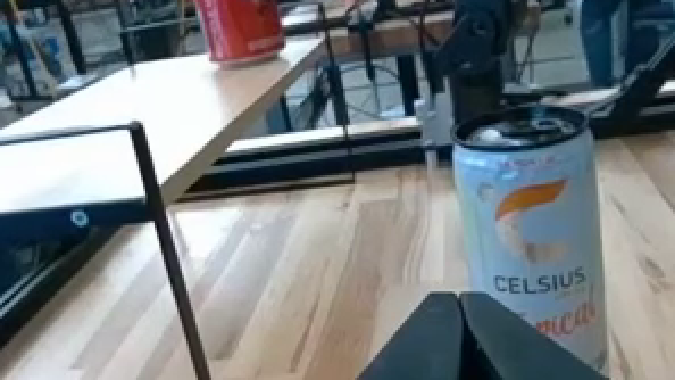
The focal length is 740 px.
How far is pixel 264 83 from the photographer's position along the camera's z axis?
21.15 inches

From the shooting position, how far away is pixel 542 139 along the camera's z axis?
276 mm

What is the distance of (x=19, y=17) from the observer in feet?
13.766

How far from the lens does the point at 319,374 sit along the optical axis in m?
0.438

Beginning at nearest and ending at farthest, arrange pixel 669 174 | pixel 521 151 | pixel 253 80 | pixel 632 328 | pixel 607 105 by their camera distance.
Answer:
pixel 521 151, pixel 632 328, pixel 253 80, pixel 669 174, pixel 607 105

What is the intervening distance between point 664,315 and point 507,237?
189mm

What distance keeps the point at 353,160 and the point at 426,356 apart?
69.8 cm

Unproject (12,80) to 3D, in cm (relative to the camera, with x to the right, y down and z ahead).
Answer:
(-179.9, -60.6, 424.8)

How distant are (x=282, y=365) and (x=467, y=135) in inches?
8.49

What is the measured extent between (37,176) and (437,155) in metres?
0.437

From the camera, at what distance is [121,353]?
1.660ft

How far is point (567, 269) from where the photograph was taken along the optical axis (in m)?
0.292

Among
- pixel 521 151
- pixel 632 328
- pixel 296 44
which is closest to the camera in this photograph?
pixel 521 151

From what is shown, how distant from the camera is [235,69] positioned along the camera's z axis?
610mm

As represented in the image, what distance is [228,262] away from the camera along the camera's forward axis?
619 mm

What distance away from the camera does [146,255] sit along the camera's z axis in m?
0.660

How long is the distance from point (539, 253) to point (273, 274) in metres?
0.320

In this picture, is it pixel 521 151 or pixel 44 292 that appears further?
pixel 44 292

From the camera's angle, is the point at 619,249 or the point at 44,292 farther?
the point at 44,292

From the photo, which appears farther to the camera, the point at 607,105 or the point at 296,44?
the point at 607,105

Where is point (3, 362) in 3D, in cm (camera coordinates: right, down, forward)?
(-23.0, 12.0, 52.4)

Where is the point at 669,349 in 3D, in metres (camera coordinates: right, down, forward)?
(0.182, 0.087, 0.389)

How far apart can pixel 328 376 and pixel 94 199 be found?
176 millimetres
